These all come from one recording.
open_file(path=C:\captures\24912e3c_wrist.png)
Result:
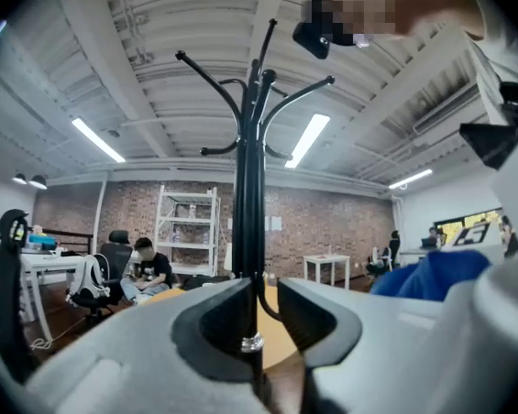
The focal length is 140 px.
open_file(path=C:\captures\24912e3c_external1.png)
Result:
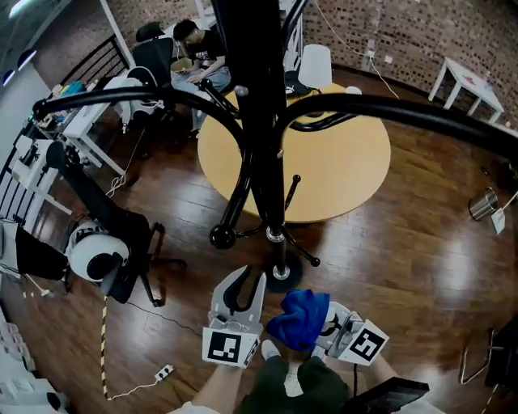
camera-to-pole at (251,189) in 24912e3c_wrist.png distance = 0.21 m
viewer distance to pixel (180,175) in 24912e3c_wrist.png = 2.61 m
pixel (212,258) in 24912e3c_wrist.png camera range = 2.30 m
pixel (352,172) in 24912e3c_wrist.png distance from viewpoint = 3.05 m
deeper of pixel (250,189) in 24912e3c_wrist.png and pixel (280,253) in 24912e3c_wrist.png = pixel (280,253) in 24912e3c_wrist.png
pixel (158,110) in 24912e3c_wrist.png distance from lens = 1.52 m
